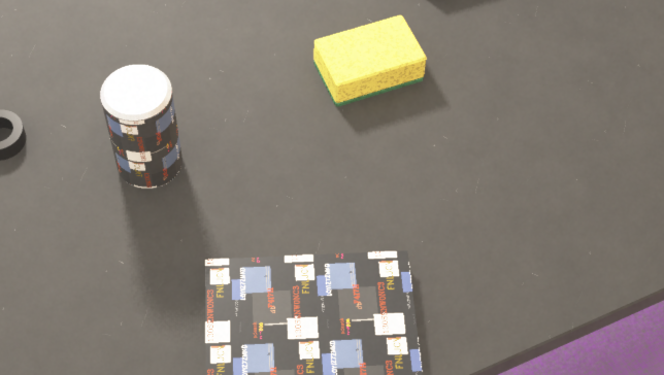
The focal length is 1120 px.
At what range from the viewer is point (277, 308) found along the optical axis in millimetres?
1027

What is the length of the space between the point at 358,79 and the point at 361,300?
24.7cm

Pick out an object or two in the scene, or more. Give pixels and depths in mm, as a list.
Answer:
- sponge [369,61]: 1165 mm
- can [142,126]: 1026 mm
- book [310,325]: 1018 mm

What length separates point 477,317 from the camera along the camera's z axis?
104.8 cm

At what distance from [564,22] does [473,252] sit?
324 mm

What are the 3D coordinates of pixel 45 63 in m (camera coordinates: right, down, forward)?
(-0.309, -0.134, 1.202)

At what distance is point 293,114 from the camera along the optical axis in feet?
3.845

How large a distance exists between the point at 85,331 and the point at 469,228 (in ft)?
1.252

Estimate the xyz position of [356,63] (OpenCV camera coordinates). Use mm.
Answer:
(25, -130, 1163)

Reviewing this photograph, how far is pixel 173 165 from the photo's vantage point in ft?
3.622

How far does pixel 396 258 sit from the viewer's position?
105.9cm

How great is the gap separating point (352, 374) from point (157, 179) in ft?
0.919

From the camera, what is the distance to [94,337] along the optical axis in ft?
3.368

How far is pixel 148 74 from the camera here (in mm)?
1041

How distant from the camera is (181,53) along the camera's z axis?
121.5 cm
